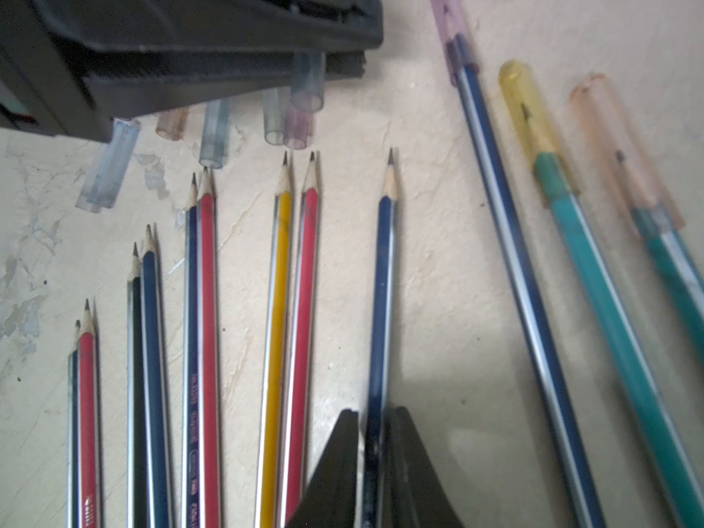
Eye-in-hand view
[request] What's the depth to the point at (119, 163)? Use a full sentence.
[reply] The range from the camera to the point at (119, 163) is 183mm.
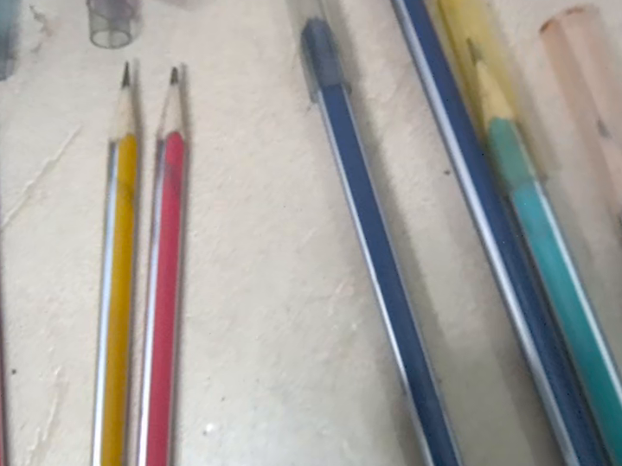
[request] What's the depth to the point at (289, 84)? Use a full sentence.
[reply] The range from the camera to the point at (289, 84) is 140mm.
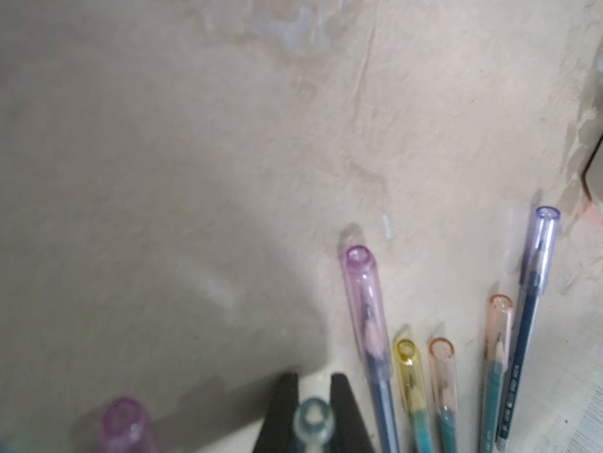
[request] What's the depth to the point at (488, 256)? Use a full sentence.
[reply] The range from the camera to the point at (488, 256) is 137mm.
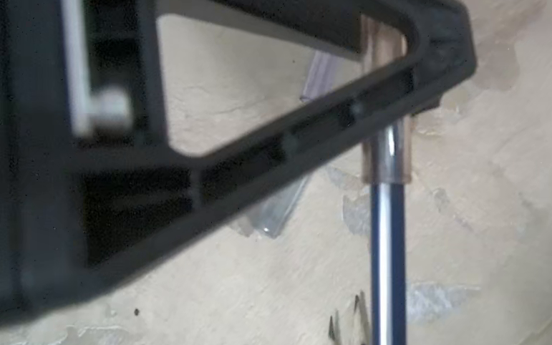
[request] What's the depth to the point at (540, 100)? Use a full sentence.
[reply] The range from the camera to the point at (540, 100) is 157mm.
